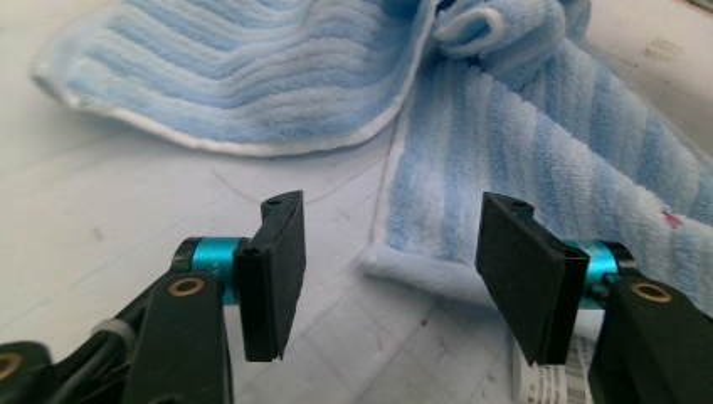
Compute the depth of the folded towel seen at x=538, y=152 in camera coordinates.
0.158 m
Need depth of the point at x=51, y=184 from the camera.
0.124 m
Give the depth of the point at x=239, y=290 relative to the camera.
0.070 m
The point at x=549, y=330 closer than the point at x=263, y=211? Return a boolean.
True
What margin of depth does the point at x=675, y=39 have over the point at x=123, y=189?
0.184 m
In this picture, how far from the camera is the point at x=554, y=334?
0.070 m
